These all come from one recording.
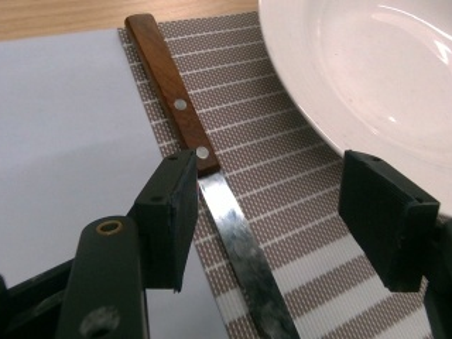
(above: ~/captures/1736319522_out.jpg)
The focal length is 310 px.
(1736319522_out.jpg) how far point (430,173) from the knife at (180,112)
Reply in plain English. Measured point to point, point (430,173) and the knife at (180,112) are 12.6 cm apart.
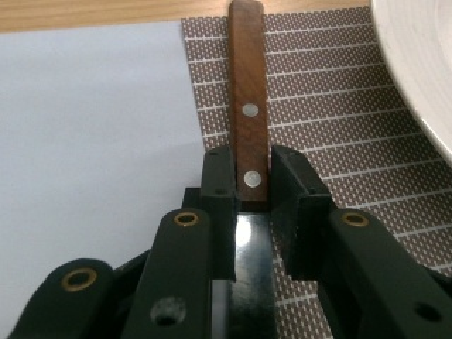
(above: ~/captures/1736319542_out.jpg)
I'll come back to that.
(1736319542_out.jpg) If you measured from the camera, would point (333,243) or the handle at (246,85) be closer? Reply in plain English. Weighing point (333,243) against the handle at (246,85) for camera distance, the nearer is point (333,243).
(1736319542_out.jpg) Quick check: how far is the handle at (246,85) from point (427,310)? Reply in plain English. The vector from the handle at (246,85) to point (427,310) has a length of 8.1 cm.
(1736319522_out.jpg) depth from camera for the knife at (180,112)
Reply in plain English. Along the camera's viewing axis, the knife at (180,112) is 15.6 cm out.
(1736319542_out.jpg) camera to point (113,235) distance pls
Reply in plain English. The estimated depth of point (113,235) from the camera is 10.3 cm.
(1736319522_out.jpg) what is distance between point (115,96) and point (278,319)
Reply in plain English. A straight line from point (115,96) to point (278,319) would be 13.4 cm long.
